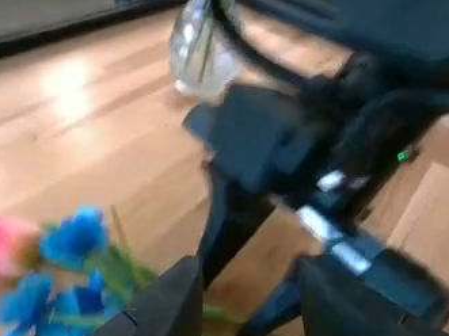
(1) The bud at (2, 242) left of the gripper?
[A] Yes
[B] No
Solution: [A]
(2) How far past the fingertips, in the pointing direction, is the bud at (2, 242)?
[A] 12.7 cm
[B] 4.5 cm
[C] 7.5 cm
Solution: [A]
